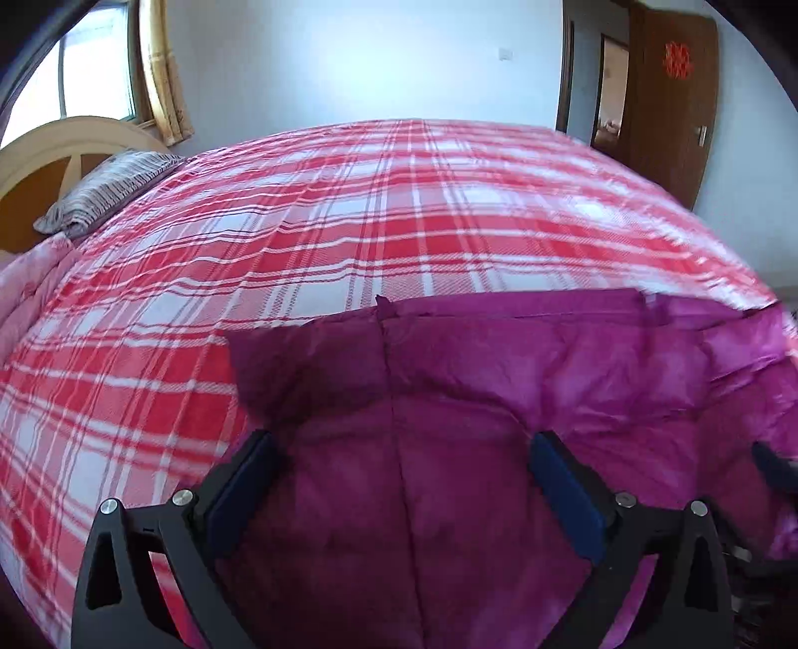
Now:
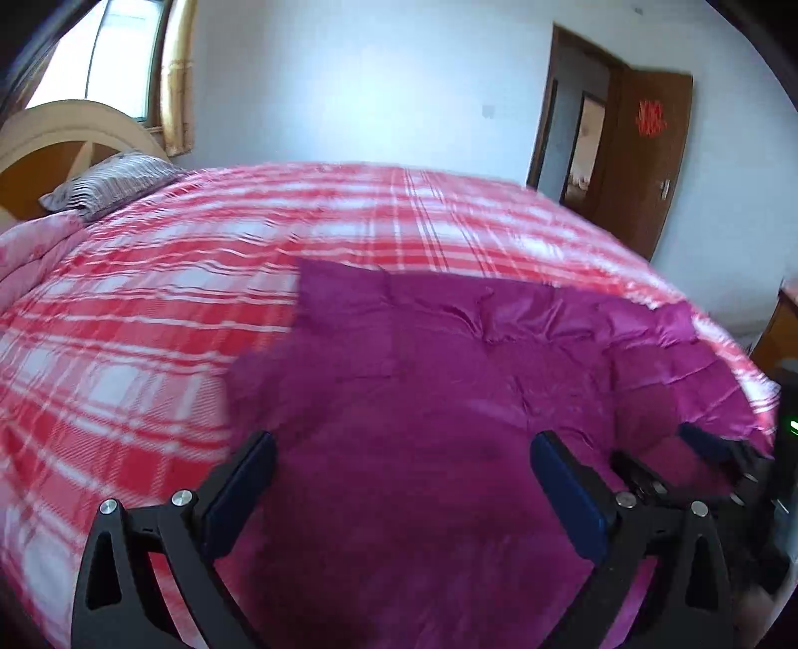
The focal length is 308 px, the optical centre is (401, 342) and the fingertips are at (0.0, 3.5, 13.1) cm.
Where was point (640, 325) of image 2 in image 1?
[743, 354]
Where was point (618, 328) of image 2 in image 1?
[721, 365]
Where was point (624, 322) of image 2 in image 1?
[726, 352]
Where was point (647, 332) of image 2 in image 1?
[754, 366]
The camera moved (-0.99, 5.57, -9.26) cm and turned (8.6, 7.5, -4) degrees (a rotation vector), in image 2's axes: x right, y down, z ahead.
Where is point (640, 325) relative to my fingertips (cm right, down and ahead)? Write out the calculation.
In image 1: (743, 354)
Lens distortion: too large to triangulate
Depth ≈ 21.4 cm
Right of the camera ≈ 21.3 cm
Down from the camera ≈ -1.6 cm
From the fingertips = (right, down, depth) − fingertips = (21.3, -1.6, 21.4) − (0.0, 3.5, 13.1) = (21.3, -5.1, 8.3) cm
Would closing now pinch that exact spot? no
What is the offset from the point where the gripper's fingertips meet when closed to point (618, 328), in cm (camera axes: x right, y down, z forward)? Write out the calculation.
In image 1: (721, 365)
Lens distortion: too large to triangulate
Depth ≈ 20.9 cm
Right of the camera ≈ 17.9 cm
Down from the camera ≈ -1.2 cm
From the fingertips = (right, down, depth) − fingertips = (17.9, -1.2, 20.9) − (0.0, 3.5, 13.1) = (17.9, -4.7, 7.8) cm
Would closing now pinch that exact spot? no
